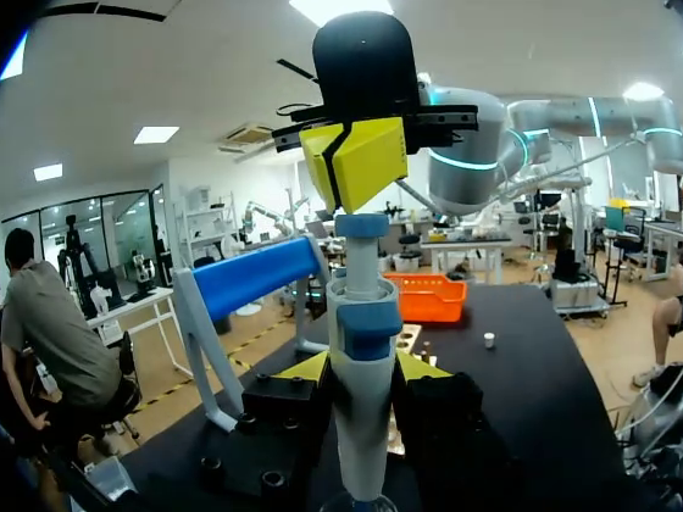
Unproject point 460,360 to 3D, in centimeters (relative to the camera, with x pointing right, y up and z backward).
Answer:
(23.2, -20.8, -44.4)

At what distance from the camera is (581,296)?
4.804ft

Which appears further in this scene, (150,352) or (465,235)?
(150,352)

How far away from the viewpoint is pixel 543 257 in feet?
11.186

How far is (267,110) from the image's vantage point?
3089 mm

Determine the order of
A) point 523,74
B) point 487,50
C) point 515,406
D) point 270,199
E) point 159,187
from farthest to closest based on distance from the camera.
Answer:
1. point 270,199
2. point 159,187
3. point 523,74
4. point 487,50
5. point 515,406

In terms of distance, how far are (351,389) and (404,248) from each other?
4.018 m

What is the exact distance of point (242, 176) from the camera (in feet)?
17.639

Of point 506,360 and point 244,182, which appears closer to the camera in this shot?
point 506,360

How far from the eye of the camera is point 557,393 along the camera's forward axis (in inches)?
10.34

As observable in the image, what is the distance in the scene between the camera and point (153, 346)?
7.093ft

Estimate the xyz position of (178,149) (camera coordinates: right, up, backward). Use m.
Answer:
(-2.881, 1.844, -3.595)

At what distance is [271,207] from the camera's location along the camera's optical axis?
6.159 meters

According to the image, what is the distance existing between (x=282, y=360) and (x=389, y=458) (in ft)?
1.157

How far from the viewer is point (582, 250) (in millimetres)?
1665

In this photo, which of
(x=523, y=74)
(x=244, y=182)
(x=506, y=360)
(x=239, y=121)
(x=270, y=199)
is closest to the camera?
(x=506, y=360)

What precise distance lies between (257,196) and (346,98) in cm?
611.9

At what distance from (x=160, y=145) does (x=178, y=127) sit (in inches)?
29.70

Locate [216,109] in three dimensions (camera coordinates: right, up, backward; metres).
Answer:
(-1.630, 1.860, -2.638)

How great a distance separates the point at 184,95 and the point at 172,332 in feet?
8.812

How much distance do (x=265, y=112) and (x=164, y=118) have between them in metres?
1.451

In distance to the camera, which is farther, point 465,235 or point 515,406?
point 465,235

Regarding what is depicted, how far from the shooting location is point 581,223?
1667 millimetres
